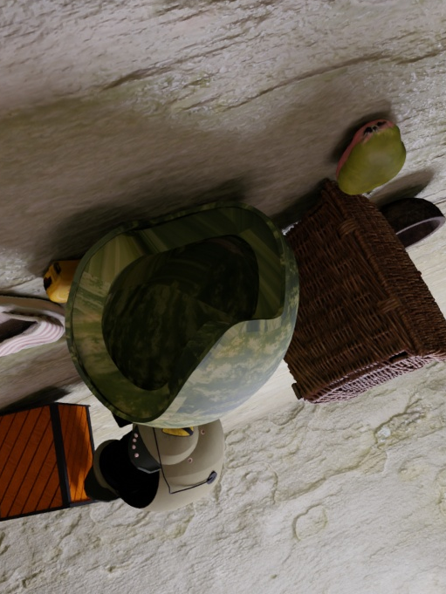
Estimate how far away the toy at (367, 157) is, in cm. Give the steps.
Edge pixels: (370, 121), (370, 192)
Physical size ≈ 7.9 cm
Apparent size = 192 − 121 = 71 px
Focal length ≈ 800 px
Distance from the camera = focal length × physical size ÷ apparent size = 800 × 7.9 ÷ 71 = 89.0 cm
